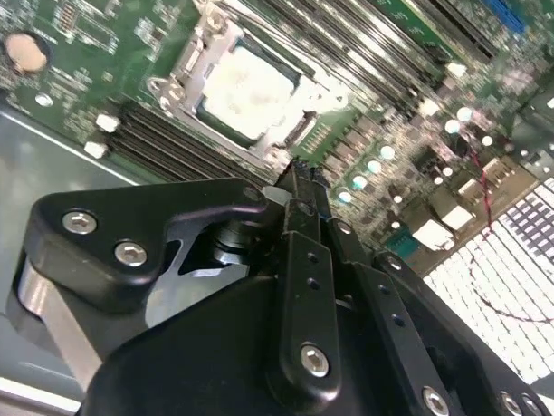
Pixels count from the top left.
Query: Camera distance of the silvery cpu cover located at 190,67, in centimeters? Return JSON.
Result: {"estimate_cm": 19.8}
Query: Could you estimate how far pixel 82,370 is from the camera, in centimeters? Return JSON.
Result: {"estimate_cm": 6.4}
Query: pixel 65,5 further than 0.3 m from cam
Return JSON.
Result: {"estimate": false}
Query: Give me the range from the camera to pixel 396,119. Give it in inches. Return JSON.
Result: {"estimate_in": 8.7}
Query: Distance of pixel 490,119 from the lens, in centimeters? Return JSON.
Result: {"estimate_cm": 22.0}
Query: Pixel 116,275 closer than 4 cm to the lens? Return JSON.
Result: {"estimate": false}
